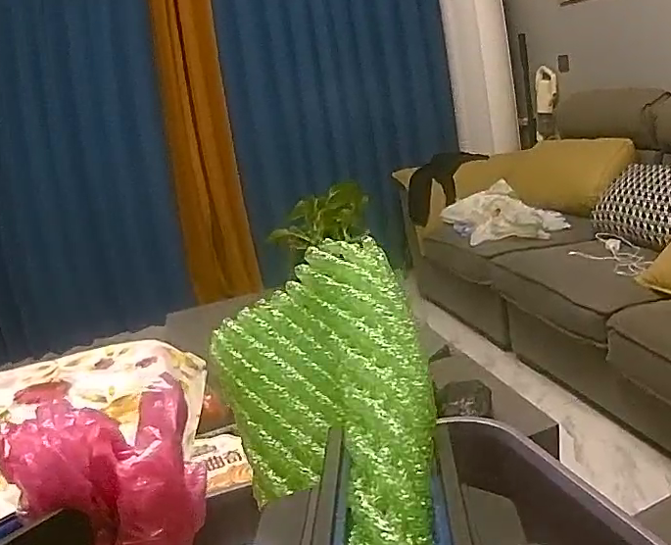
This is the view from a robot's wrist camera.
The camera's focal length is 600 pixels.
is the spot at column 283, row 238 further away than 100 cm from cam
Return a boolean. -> True
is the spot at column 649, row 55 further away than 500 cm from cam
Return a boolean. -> False
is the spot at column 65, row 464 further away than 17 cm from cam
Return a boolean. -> False
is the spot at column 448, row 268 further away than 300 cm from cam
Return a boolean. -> False
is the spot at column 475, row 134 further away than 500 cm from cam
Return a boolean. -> False
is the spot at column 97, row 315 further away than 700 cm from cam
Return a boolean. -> False
